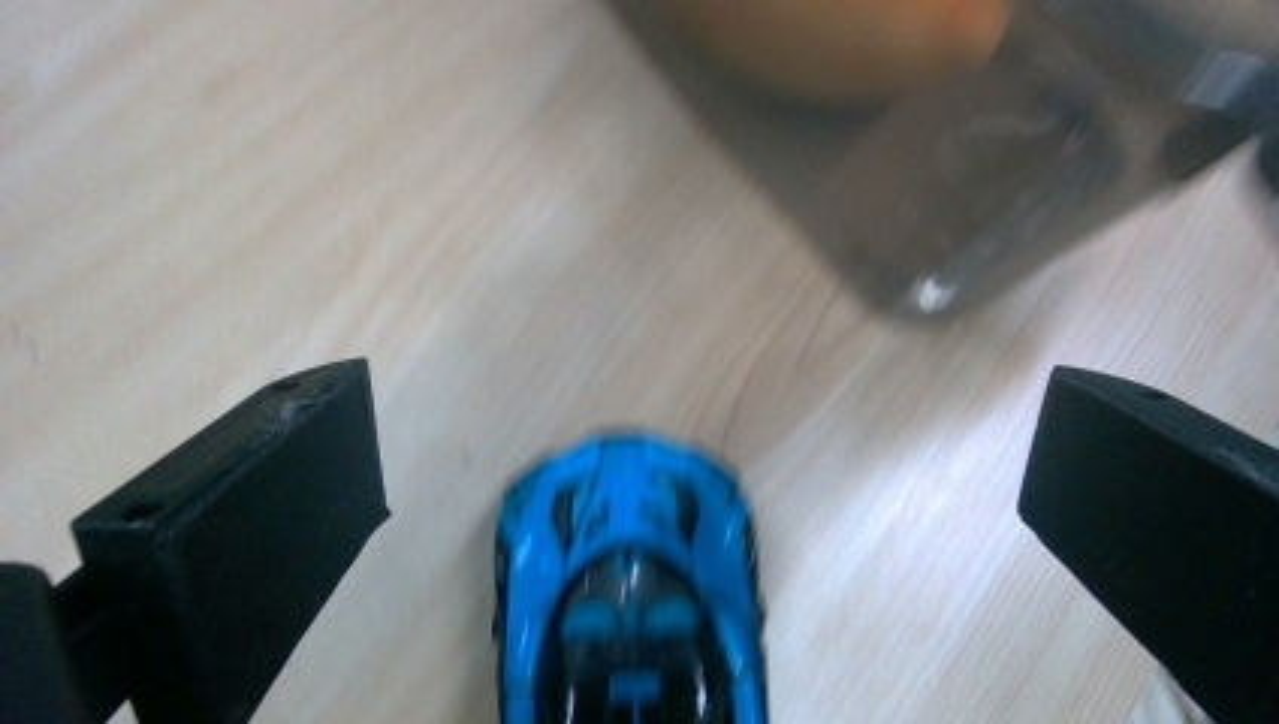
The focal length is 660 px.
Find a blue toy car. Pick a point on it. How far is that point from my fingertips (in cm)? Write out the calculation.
Where the fingertips would meet: pixel (695, 405), depth ≈ 11.4 cm
Blue toy car: pixel (628, 619), depth ≈ 15.0 cm
Ahead = object depth − fingertip depth = 15.0 − 11.4 = 3.6 cm
Right of the fingertips ≈ -1.2 cm
Down from the fingertips ≈ 5.2 cm
Straight-line distance = √(ahead² + right² + down²) = √(3.6² + (-1.2)² + 5.2²) = 6.4 cm
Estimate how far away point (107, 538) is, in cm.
5.5
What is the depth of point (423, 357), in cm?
20.3
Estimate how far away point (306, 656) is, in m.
0.176
